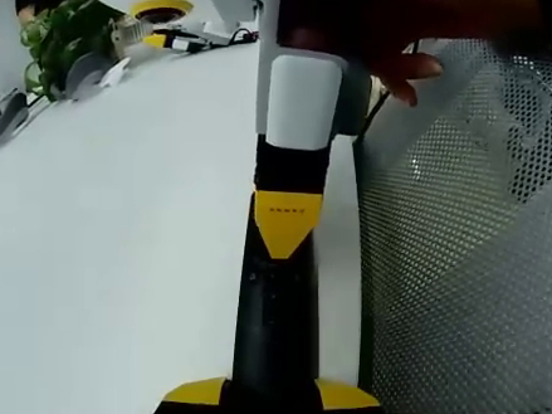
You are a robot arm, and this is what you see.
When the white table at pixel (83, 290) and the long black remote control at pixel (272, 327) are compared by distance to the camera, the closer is the long black remote control.
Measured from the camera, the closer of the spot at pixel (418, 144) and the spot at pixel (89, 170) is the spot at pixel (418, 144).
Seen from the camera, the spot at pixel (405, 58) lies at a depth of 108 mm.
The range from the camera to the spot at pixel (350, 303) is 134 mm.
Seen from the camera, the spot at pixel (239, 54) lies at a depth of 432 mm.
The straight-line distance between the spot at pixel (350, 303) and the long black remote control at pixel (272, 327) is 46 mm.
